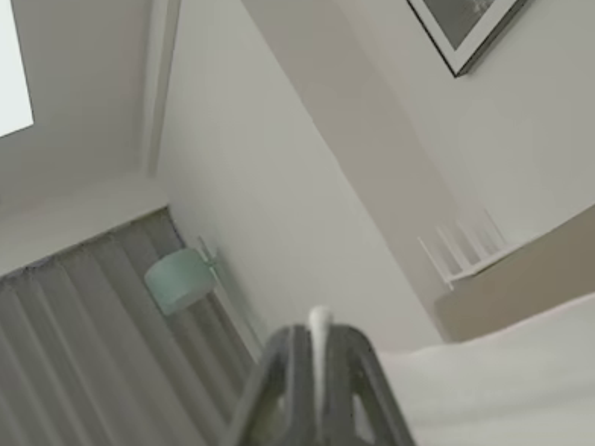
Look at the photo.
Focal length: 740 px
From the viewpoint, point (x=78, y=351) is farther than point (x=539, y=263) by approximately 6.7 ft.
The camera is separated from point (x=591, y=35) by 5.0 ft.
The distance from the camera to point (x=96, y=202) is 12.6 ft.
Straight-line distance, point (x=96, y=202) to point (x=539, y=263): 9.1 ft.
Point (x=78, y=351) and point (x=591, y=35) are 9.3 ft apart.
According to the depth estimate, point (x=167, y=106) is 10.6 ft from the camera.
